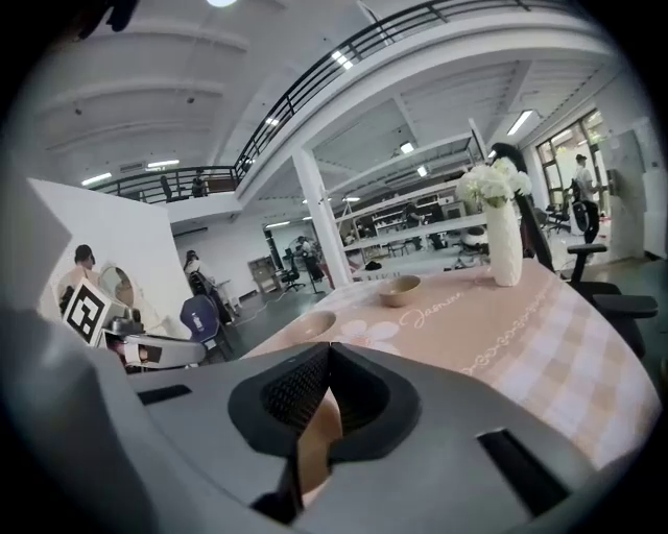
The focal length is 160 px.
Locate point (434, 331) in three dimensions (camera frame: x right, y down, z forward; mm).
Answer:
(182, 119, 238)

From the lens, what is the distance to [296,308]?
2907 millimetres

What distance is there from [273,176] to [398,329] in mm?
3182

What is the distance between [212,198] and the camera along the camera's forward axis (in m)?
3.146

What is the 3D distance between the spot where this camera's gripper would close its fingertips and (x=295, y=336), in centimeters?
29.9

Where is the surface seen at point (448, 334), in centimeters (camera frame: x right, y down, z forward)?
(19.6, 11.8, 21.7)

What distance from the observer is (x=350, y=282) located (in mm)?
2376

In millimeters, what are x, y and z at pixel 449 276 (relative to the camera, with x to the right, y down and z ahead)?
(347, 38, 403)

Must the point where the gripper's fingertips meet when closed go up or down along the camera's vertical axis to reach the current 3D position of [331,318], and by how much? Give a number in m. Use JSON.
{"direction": "down", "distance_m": 0.068}

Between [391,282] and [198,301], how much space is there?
2112 mm

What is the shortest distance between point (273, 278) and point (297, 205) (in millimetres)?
2660

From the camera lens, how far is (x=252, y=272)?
4849 mm

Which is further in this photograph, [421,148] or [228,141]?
[228,141]

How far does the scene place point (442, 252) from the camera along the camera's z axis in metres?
1.840

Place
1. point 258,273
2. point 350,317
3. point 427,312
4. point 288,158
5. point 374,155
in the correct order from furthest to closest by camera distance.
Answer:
1. point 258,273
2. point 374,155
3. point 288,158
4. point 350,317
5. point 427,312

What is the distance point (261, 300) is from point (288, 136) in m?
3.840

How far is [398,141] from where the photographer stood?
267.7 cm

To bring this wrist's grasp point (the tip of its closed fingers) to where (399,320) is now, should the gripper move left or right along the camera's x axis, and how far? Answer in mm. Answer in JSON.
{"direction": "right", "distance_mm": 149}

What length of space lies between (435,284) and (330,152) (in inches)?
130.69

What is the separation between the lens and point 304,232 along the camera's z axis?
593.6cm

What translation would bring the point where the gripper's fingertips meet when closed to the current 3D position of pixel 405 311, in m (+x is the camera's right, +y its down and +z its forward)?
(0.174, 0.055, 0.226)

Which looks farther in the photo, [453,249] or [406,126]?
[406,126]

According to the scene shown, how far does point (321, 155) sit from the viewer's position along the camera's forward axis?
9.284 feet

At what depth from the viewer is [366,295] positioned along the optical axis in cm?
49.0

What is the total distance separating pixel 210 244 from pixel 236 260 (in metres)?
0.931

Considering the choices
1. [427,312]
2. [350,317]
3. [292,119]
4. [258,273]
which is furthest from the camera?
[258,273]

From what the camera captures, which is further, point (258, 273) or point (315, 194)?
point (258, 273)
